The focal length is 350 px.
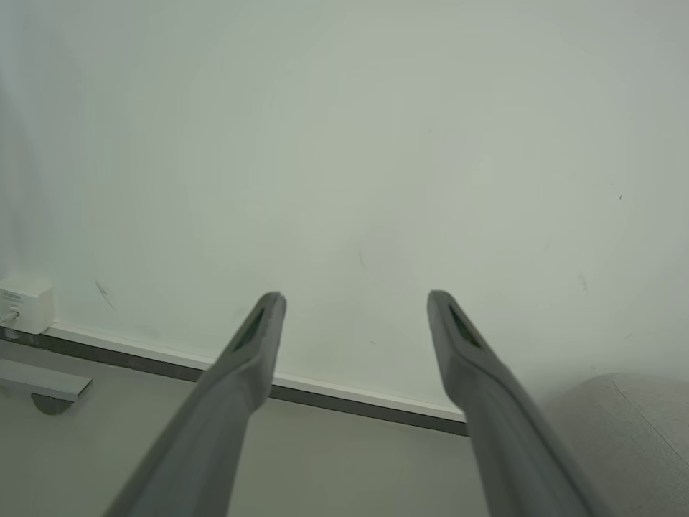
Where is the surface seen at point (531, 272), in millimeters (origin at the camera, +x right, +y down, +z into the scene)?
(351, 26, 650)

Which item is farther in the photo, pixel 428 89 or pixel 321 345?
pixel 321 345

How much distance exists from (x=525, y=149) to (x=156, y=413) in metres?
0.815

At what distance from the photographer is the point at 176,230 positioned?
2.047 ft

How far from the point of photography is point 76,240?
24.89 inches

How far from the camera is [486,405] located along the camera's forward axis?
0.069 meters

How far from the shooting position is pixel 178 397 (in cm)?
69.0

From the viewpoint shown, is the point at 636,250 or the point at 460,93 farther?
the point at 636,250

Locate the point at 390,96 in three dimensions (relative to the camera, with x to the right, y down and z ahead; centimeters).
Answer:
(7.1, -24.8, 54.5)

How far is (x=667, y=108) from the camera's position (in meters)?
0.540

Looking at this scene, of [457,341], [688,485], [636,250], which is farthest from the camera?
[636,250]

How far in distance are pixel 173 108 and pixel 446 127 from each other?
0.429m

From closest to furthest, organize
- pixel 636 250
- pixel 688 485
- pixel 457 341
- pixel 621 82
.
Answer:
1. pixel 457 341
2. pixel 688 485
3. pixel 621 82
4. pixel 636 250

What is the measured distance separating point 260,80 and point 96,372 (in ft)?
2.132

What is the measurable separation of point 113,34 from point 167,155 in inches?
7.16

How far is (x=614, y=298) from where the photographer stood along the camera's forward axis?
2.192ft

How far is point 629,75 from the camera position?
1.725 ft

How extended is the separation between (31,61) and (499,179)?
2.506 ft

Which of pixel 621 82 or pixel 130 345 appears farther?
pixel 130 345

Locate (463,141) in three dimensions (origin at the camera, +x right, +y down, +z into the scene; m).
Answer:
(0.192, -0.187, 0.567)

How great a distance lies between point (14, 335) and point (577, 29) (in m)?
1.130

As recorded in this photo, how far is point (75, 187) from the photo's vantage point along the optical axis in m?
0.597

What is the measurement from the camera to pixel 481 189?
0.595 m
